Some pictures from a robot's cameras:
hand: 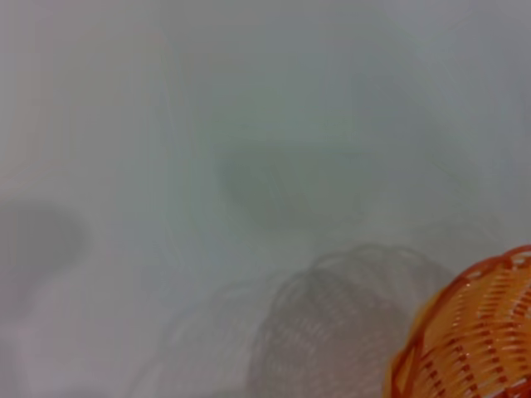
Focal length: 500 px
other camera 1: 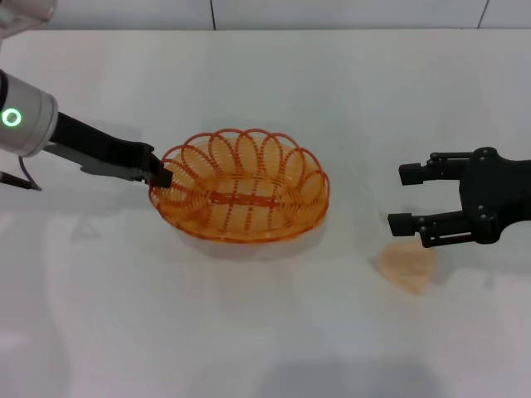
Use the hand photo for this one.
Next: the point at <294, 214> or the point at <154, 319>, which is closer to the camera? point at <154, 319>
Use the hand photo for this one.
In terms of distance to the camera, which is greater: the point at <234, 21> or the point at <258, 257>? point at <234, 21>
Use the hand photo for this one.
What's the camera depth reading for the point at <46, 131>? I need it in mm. 227
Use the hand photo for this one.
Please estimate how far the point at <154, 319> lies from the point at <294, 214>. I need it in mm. 100
